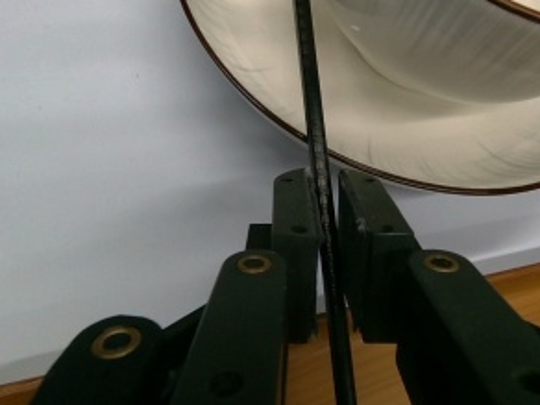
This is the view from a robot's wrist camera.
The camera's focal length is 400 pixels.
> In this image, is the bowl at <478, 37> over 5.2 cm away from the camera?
Yes.
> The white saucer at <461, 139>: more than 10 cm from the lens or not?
Yes.
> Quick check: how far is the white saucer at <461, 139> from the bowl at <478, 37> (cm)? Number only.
6.5
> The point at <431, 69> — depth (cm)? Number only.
11.1
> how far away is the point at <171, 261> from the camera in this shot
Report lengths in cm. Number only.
12.7
